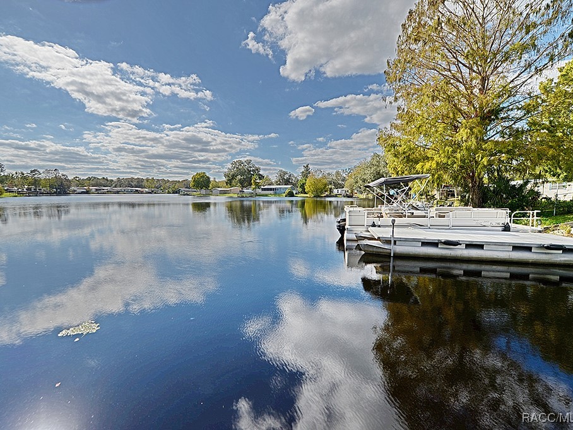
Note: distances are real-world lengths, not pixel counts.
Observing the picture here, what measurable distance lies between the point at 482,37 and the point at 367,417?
58.0 ft

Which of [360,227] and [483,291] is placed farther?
[360,227]

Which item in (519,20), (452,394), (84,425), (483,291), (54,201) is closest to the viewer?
(84,425)

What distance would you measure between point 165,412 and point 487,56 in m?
18.5

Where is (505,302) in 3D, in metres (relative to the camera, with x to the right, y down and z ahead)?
(4.79, 1.91, 5.93)

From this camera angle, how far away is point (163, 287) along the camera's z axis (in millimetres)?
6477

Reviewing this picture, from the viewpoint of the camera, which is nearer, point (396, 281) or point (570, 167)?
point (396, 281)

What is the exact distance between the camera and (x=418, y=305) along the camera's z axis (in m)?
5.66

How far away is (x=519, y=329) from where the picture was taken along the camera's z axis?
4.75m

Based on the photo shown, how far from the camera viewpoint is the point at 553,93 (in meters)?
12.5

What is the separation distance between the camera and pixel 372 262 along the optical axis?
357 inches

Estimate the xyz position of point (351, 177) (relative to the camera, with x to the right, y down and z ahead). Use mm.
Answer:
(14984, -8609, 60822)

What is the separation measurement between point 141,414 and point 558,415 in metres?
4.58

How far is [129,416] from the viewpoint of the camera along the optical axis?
110 inches

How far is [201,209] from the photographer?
2935 centimetres

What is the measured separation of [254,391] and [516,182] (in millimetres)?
25536

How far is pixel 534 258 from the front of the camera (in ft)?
27.4

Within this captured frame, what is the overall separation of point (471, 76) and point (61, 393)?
1966 cm

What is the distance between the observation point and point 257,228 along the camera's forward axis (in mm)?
16280

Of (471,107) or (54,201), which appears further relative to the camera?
(54,201)

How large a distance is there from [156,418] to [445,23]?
1821 centimetres

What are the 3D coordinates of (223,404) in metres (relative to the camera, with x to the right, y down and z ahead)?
(-0.75, 2.23, 2.99)

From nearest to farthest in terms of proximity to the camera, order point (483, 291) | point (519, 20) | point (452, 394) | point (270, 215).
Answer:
point (452, 394)
point (483, 291)
point (519, 20)
point (270, 215)
